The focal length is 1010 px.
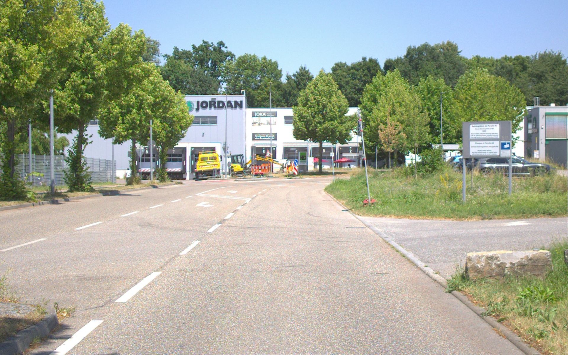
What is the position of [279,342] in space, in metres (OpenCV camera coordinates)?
(-0.02, 1.42, 8.56)

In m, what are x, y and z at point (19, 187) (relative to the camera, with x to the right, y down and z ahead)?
(-8.91, 0.45, 34.45)

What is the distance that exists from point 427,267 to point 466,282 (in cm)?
293

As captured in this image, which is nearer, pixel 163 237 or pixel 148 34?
pixel 163 237

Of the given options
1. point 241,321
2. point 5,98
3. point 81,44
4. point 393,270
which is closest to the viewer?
point 241,321

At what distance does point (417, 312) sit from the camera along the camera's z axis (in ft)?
34.4

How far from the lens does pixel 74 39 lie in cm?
3358

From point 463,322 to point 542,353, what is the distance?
179cm

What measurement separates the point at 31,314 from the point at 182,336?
4.52 ft

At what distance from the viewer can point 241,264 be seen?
50.3 ft

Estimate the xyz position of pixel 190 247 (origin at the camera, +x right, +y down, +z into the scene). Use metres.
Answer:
(-1.66, 1.33, 18.42)

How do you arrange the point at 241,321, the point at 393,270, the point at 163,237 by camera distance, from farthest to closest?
1. the point at 163,237
2. the point at 393,270
3. the point at 241,321

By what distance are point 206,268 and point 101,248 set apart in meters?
3.78

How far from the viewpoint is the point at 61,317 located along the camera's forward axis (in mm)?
9058

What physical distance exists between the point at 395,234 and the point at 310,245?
165 inches

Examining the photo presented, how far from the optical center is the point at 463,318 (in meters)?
10.1

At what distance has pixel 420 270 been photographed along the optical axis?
14854mm

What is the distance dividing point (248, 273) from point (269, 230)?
31.0 ft

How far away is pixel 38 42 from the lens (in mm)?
34101

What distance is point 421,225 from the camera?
25.7 m

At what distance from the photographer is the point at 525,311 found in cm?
932

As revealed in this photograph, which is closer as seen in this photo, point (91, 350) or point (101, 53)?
point (91, 350)

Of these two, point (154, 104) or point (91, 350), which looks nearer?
point (91, 350)
